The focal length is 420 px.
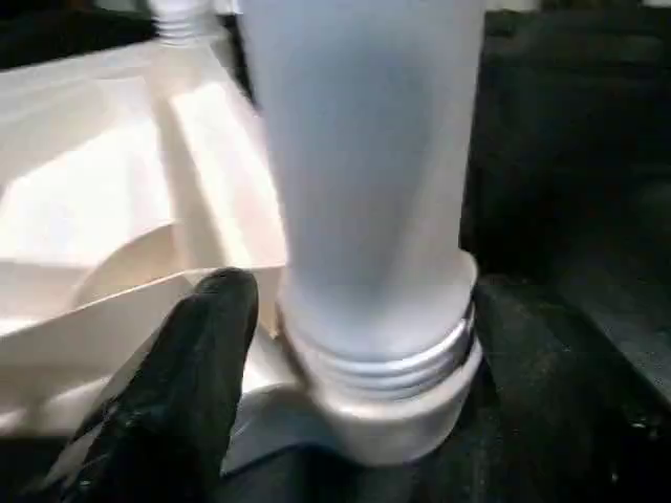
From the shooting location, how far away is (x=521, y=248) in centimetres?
20.0

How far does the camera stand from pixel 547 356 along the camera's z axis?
63 mm

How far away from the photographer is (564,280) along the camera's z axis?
18.2cm

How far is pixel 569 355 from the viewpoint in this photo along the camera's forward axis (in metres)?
0.059

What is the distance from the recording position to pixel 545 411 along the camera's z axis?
0.063 meters

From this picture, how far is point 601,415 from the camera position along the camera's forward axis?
53mm
